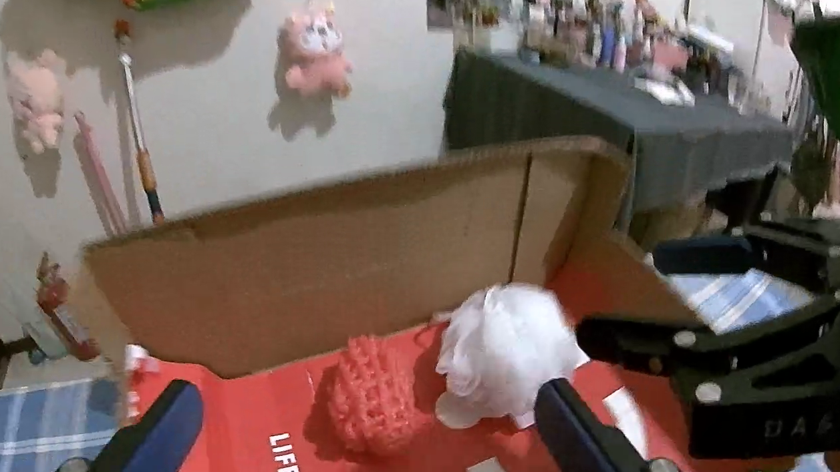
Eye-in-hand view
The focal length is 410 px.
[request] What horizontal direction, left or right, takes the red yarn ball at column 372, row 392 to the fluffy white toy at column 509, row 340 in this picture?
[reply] right
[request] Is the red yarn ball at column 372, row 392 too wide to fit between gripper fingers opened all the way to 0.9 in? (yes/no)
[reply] yes
